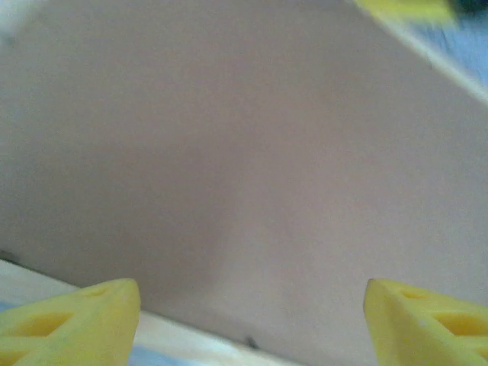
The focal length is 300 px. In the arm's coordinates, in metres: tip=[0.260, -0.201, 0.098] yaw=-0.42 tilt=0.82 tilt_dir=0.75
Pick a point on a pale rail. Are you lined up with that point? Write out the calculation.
Pale rail: pixel (191, 340)
Going straight down, the gripper lands at: (192, 284)
Gap right in the image ≈ 0.000 m
Gap up in the image ≈ -0.030 m
Image right, in the arm's axes = (cos(yaw), sin(yaw)) = (cos(-0.42), sin(-0.42)) = (0.913, -0.408)
Image up, in the arm's axes = (-sin(yaw), cos(yaw)) = (0.408, 0.913)
Move = gap right · image right + gap up · image up = 0.000 · (0.913, -0.408) + (-0.030) · (0.408, 0.913) = (-0.012, -0.027) m
New position = tip + move = (0.260, -0.201) + (-0.012, -0.027) = (0.248, -0.228) m
Length of the move = √((-0.012)² + (-0.027)²) = 0.030 m
Lined up (within 0.02 m)? 0.030 ≥ 0.02, so no
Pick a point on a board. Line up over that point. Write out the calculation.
Board: pixel (244, 152)
Going straight down, the gripper lands at: (192, 284)
Gap right in the image ≈ 0.032 m
Gap up in the image ≈ 0.088 m
Image right, in the arm's axes = (cos(yaw), sin(yaw)) = (cos(-0.42), sin(-0.42)) = (0.913, -0.408)
Image up, in the arm's axes = (-sin(yaw), cos(yaw)) = (0.408, 0.913)
Move = gap right · image right + gap up · image up = 0.032 · (0.913, -0.408) + 0.088 · (0.408, 0.913) = (0.065, 0.067) m
New position = tip + move = (0.260, -0.201) + (0.065, 0.067) = (0.325, -0.134) m
Length of the move = √(0.065² + 0.067²) = 0.093 m
Already lined up (within 0.02 m)? 0.093 ≥ 0.02, so no
